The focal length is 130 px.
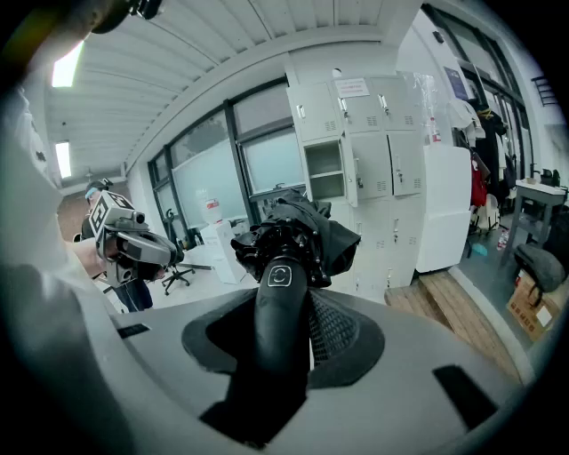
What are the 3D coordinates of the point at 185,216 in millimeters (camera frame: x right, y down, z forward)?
(-2138, -198, 2482)

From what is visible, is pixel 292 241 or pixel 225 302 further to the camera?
pixel 292 241

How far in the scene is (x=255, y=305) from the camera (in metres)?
0.090

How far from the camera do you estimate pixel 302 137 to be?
834 millimetres

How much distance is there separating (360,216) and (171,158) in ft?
11.321

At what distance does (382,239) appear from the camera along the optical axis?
35.31 inches

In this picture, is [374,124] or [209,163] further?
[209,163]

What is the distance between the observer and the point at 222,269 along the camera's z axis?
1684 mm

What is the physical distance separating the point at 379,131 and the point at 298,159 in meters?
1.031

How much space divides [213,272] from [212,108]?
106.39 inches

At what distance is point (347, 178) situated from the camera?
765 mm

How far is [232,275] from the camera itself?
1669mm

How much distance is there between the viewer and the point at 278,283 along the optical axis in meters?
0.096

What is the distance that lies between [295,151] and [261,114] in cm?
72.1

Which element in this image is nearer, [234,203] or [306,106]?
[306,106]

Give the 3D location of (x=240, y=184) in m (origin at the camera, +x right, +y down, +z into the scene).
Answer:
(-0.631, -0.581, 1.792)

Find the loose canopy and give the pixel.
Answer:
(302,235)

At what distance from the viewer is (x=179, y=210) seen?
2.387 metres
